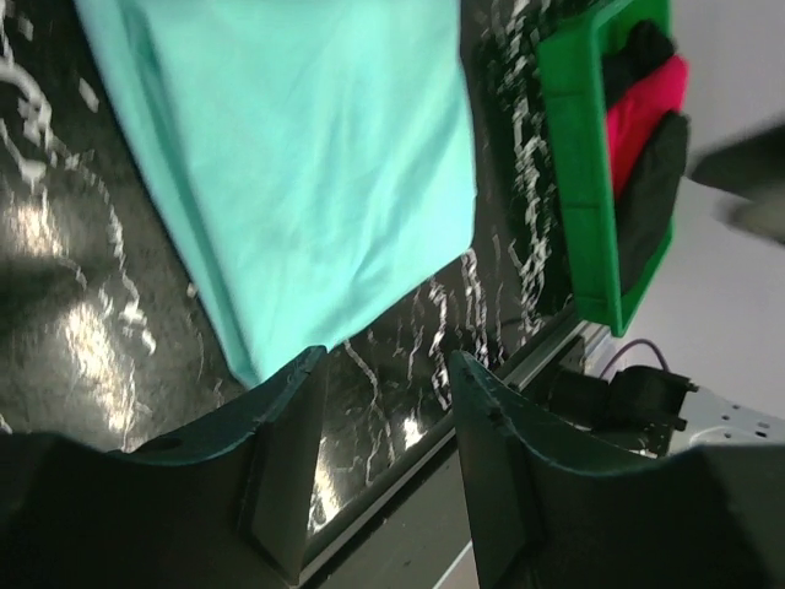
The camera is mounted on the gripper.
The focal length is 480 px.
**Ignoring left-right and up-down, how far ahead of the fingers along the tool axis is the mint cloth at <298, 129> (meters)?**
~0.149 meters.

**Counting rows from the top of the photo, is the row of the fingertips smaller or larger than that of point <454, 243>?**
Larger.

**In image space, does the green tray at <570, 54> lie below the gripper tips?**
No.

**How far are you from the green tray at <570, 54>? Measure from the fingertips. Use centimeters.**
~41.2 centimeters.

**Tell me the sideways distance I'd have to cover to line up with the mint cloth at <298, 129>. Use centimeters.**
5.0 centimeters to the left.

